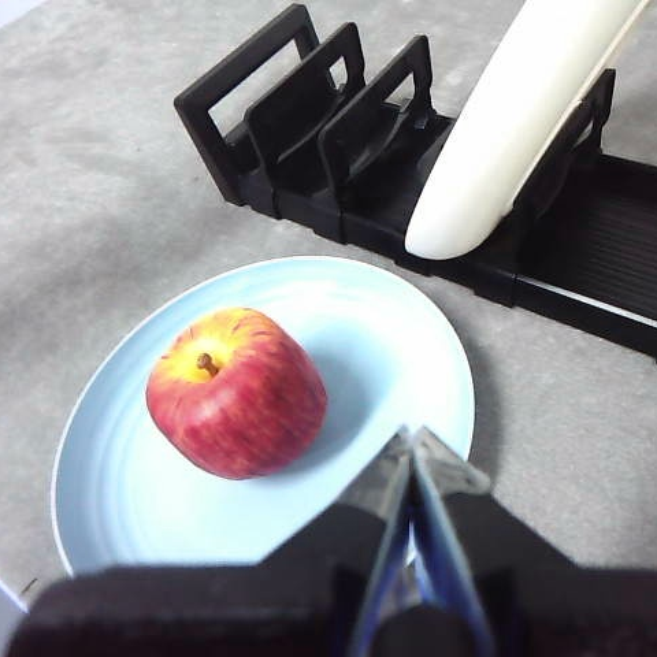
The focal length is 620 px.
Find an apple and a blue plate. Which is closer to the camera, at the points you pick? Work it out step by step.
Apple: pixel (236, 392), depth ≈ 24.4 cm
Blue plate: pixel (377, 342), depth ≈ 32.9 cm
Depths: 24.4 < 32.9
Answer: apple
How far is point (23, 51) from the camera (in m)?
0.615
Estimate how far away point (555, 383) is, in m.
0.303
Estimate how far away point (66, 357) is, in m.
0.364
